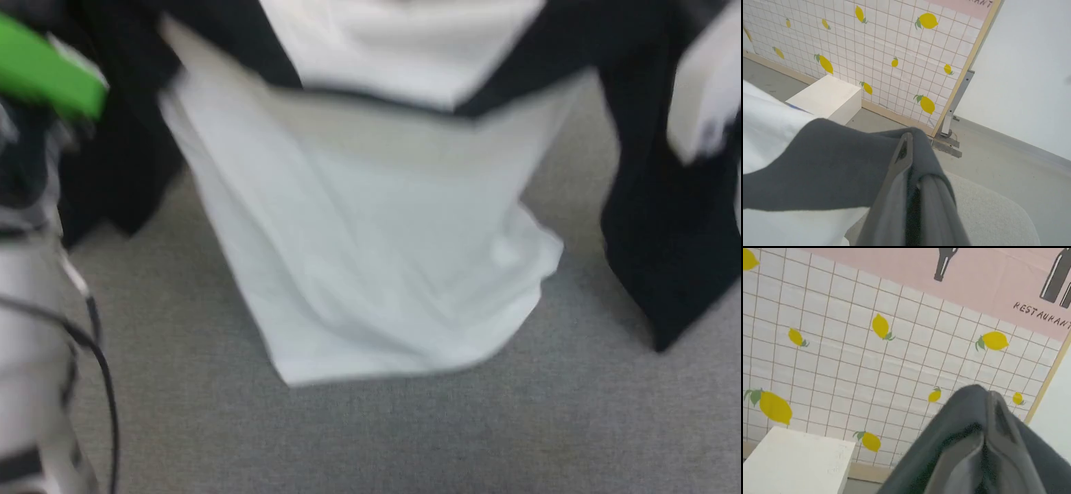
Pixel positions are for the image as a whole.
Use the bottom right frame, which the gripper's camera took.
Q1. How far into the scene is the white box at column 786, row 479, counting from the camera? Give it in centimetres. No need to be exact.
A1. 70 centimeters

Q2. From where this photo was taken, how far away is the lemon-printed grid wall panel at column 833, row 355? Give it in centimetres. No need to be exact.
A2. 74 centimeters

Q3. Say the depth of the spot at column 806, row 261. Give it in centimetres. No need to be exact.
A3. 66 centimeters

Q4. How far is the spot at column 994, row 285 from where the picture was taken? Give it in centimetres. No need to be exact.
A4. 65 centimeters

Q5. Which of the spot at column 1005, row 332 and the spot at column 1055, row 407 is at the front, depth-wise?
A5. The spot at column 1005, row 332

Q6. Determine the distance from the spot at column 994, row 285 to the white box at column 786, row 479. Give it in centimetres. No need to be exact.
A6. 64 centimeters

Q7. Estimate how far from the lens the spot at column 803, row 461 is. Give it in centimetres. No need to be exact.
A7. 76 centimeters

